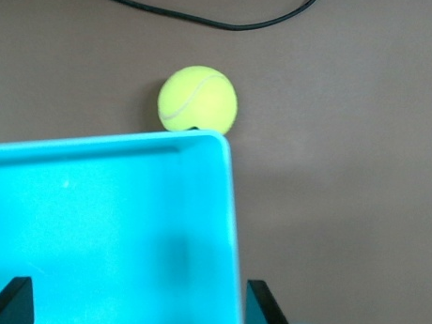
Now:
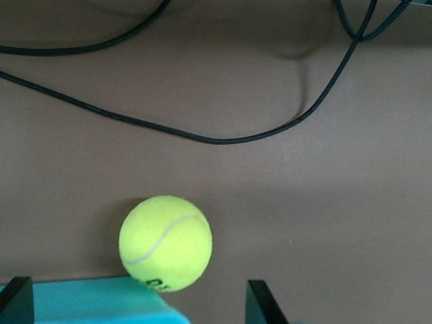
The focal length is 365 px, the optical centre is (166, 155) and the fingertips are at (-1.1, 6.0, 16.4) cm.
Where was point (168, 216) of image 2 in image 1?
[200, 75]
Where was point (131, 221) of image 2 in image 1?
[167, 84]
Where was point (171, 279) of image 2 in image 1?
[206, 125]
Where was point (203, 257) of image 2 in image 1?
[231, 110]
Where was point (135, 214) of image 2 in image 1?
[170, 79]
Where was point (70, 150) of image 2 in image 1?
[109, 39]
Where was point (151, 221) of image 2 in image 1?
[185, 79]
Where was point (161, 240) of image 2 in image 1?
[195, 93]
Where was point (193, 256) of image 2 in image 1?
[223, 106]
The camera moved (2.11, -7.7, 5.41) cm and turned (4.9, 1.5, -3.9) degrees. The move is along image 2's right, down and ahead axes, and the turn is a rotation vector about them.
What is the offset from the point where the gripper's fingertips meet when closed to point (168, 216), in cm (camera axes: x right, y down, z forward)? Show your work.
In image 1: (200, 75)
Lens distortion: small
With the camera's turn undone = (200, 75) rotated by (-4.9, -1.5, 3.9) degrees = (194, 109)
Disparity in y = 109 - 216 = -107 px
Pixels from centre = 109 - 155 = -46 px
Depth = (focal length * move down - pixels from centre * move ahead) / disparity = (365 * (-7.7) - (-46) * 5.41) / (-107) = (-2810.5 - (-248.86)) / (-107) = -2561.64 / (-107) = 23.9 cm
Right of the camera = (x - centre x) * depth / focal length = (168 - 166) * 23.9 / 365 = 0.1 cm
Down from the camera = (y - centre y) * depth / focal length = (216 - 155) * 23.9 / 365 = 4.0 cm
Offset = (right, down, depth) - fingertips = (0.1, 4.0, 23.9) - (-1.1, 6.0, 16.4) = (1.2, -2.0, 7.5) cm
Between the fingers? no
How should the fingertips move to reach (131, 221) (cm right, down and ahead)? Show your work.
In image 1: (167, 84)
Lens distortion: small
With the camera's turn undone = (167, 84) rotated by (-4.9, -1.5, 3.9) degrees = (161, 116)
Disparity in y = 116 - 221 = -105 px
Pixels from centre = 116 - 155 = -39 px
Depth = (focal length * move down - pixels from centre * move ahead) / disparity = (365 * (-7.7) - (-39) * 5.41) / (-105) = (-2810.5 - (-210.99)) / (-105) = -2599.51 / (-105) = 24.8 cm
Right of the camera = (x - centre x) * depth / focal length = (131 - 166) * 24.8 / 365 = -2.4 cm
Down from the camera = (y - centre y) * depth / focal length = (221 - 155) * 24.8 / 365 = 4.5 cm
Offset = (right, down, depth) - fingertips = (-2.4, 4.5, 24.8) - (-1.1, 6.0, 16.4) = (-1.3, -1.5, 8.4) cm
Between the fingers? no
